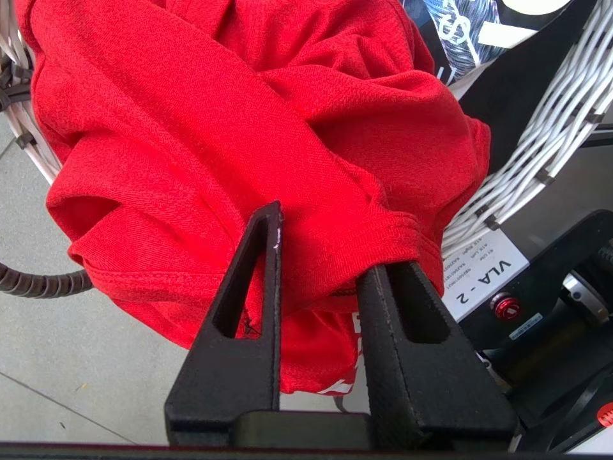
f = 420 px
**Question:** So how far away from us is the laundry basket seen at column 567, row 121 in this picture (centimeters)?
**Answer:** Around 27.1 cm.

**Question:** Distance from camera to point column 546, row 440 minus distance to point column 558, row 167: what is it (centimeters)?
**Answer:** It's 4.4 cm deeper.

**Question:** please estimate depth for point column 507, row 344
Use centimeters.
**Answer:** 48.6 cm from the camera.

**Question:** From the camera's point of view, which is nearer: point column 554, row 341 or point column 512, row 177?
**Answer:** Point column 512, row 177.

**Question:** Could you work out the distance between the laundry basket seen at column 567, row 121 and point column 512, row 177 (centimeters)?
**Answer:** roughly 4.5 cm

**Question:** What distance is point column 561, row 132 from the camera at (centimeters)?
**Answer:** That's 27.1 cm.

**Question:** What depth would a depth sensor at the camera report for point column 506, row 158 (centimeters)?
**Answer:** Looks like 29.4 cm.

